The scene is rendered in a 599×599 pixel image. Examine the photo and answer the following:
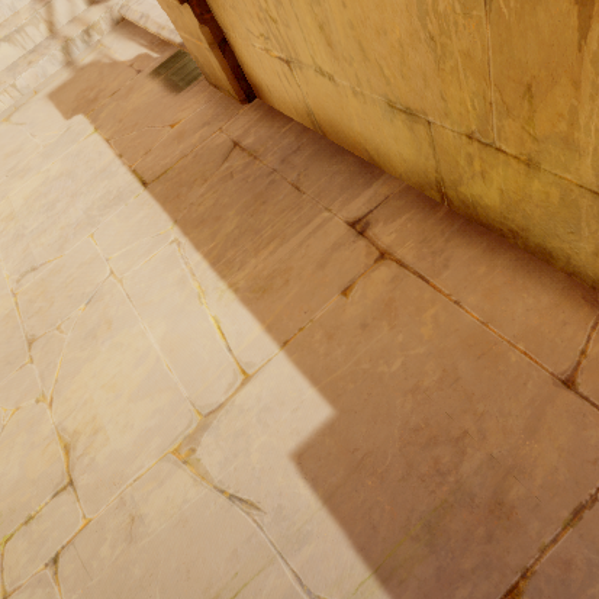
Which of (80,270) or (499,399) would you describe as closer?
(499,399)

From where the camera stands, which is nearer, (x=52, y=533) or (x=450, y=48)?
(x=450, y=48)

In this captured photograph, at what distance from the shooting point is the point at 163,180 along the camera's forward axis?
2819 millimetres

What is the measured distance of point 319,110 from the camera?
228 cm

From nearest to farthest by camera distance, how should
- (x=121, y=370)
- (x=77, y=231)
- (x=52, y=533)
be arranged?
1. (x=52, y=533)
2. (x=121, y=370)
3. (x=77, y=231)

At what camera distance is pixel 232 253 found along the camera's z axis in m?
2.28

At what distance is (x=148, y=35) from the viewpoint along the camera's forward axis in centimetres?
407

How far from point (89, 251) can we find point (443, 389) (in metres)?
2.14

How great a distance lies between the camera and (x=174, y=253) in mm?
2436

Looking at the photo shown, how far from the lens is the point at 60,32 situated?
4.55 meters

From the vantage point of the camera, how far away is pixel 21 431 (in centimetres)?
220

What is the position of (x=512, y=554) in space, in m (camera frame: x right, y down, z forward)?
(0.58, 0.69, 1.29)

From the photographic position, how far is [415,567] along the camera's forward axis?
4.47 feet

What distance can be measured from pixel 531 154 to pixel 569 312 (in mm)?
571

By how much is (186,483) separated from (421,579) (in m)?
0.87

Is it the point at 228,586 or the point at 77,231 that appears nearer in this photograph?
the point at 228,586

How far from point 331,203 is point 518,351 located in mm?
1079

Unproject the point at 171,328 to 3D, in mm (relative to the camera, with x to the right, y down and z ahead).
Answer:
(-590, 130, 2175)

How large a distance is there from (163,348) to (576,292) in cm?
168

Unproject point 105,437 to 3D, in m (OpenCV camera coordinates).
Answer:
(-0.82, 0.57, 2.00)

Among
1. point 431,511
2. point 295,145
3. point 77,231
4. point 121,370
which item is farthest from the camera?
point 77,231

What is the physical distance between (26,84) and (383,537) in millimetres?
4942

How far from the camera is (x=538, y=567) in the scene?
1257 mm
